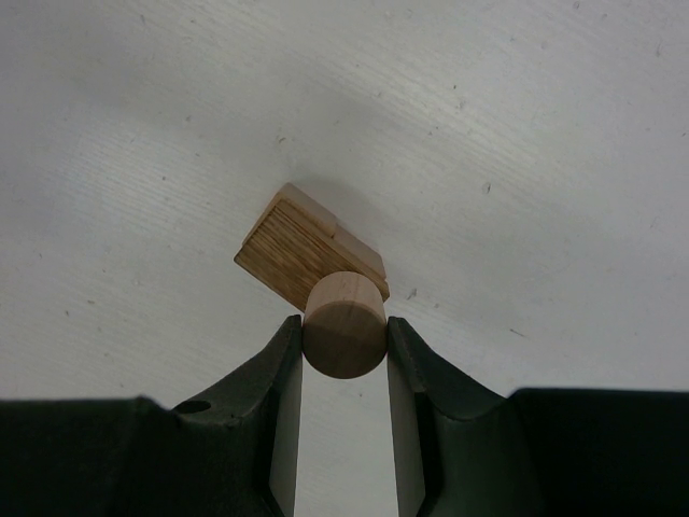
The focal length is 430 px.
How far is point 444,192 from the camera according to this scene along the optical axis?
20.3 centimetres

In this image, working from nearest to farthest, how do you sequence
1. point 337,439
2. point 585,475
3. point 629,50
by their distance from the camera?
1. point 585,475
2. point 629,50
3. point 337,439

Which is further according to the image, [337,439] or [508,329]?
[337,439]

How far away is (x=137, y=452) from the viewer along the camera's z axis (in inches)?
1.28

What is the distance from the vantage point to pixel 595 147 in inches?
7.73

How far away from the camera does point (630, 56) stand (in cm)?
18.4

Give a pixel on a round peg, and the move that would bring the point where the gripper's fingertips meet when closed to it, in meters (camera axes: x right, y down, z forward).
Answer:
(345,321), offset (-0.001, 0.000, -0.014)

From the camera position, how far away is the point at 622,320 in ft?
0.739

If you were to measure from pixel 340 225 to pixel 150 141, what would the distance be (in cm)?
9.7

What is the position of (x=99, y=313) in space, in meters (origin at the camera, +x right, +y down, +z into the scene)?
(-0.135, 0.026, 0.223)

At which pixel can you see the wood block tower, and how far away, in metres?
(303, 251), 0.168 metres

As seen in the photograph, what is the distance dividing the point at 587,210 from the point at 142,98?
0.216 m

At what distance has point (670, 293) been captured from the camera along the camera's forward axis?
8.68 inches

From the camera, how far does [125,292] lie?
219 mm

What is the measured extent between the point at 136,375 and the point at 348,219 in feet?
0.486

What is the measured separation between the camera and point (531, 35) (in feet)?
0.594

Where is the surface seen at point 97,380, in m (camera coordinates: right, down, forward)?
(-0.144, 0.065, 0.236)

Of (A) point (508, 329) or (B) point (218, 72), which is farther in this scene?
(A) point (508, 329)

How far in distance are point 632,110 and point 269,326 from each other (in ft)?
0.668
